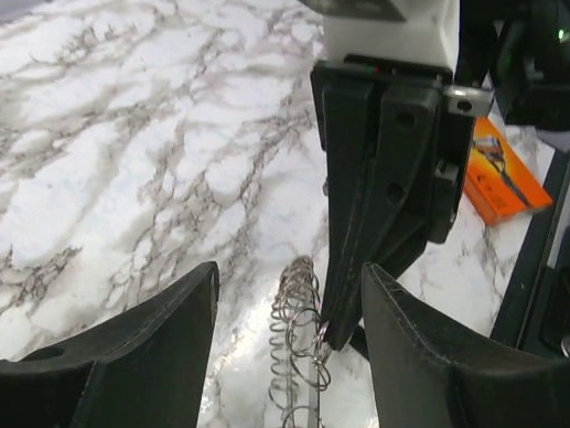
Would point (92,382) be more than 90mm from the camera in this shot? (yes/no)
no
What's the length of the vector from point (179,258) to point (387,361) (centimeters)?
34.5cm
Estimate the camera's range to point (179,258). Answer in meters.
0.424m
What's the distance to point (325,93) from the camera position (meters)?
0.186m
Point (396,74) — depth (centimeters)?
18.2cm
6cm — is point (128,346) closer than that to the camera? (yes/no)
no
